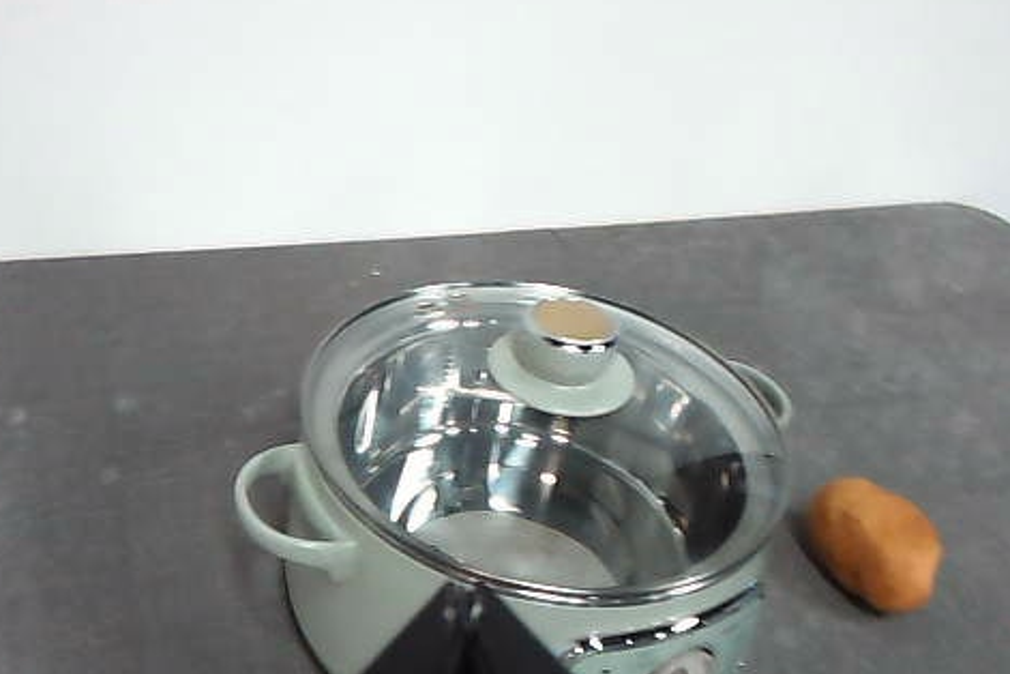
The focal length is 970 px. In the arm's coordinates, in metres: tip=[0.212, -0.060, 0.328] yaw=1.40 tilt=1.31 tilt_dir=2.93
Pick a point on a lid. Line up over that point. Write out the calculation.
Lid: at (537, 438)
Going straight down, the gripper lands: below the picture
Offset right in the picture ~ 0.076 m
Offset up in the picture ~ 0.368 m
Picture right, in the arm's axes = (cos(yaw), sin(yaw)) = (cos(1.40), sin(1.40)) = (0.170, 0.985)
Picture up, in the arm's axes = (-sin(yaw), cos(yaw)) = (-0.985, 0.170)
Move = offset right * picture right + offset up * picture up = 0.076 * (0.170, 0.985) + 0.368 * (-0.985, 0.170) = (-0.350, 0.137) m
New position = tip + move = (0.212, -0.060) + (-0.350, 0.137) = (-0.138, 0.077) m
Length of the move = sqrt((-0.350)**2 + 0.137**2) = 0.376 m
Lined up already (within 0.02 m)? 0.376 >= 0.02, so no
